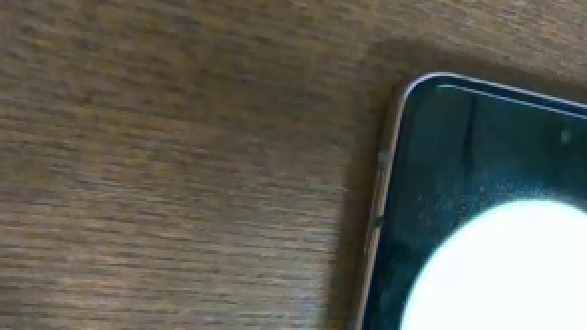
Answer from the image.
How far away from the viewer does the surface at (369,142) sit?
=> approximately 0.121 m
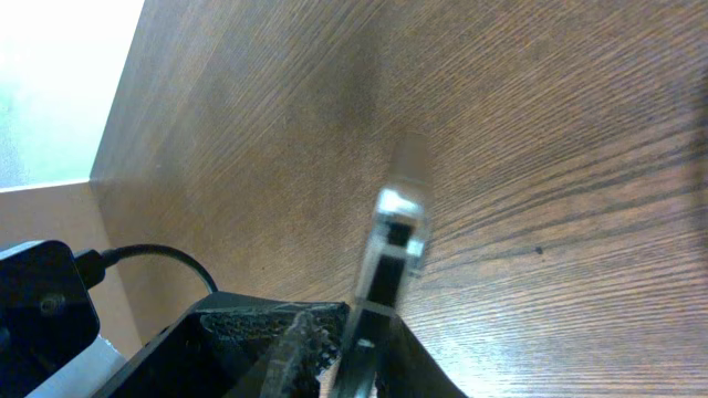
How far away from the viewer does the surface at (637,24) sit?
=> approximately 0.138 m
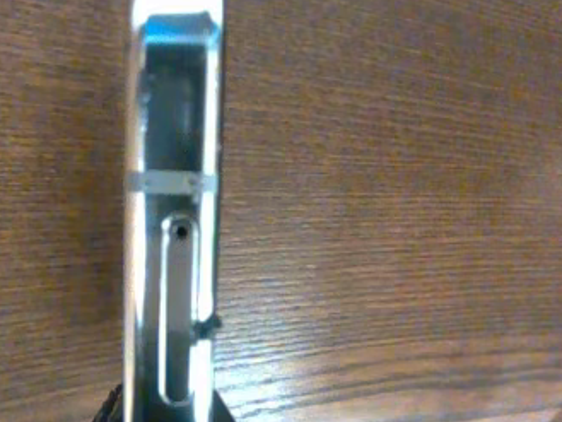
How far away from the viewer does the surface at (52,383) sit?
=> approximately 0.115 m
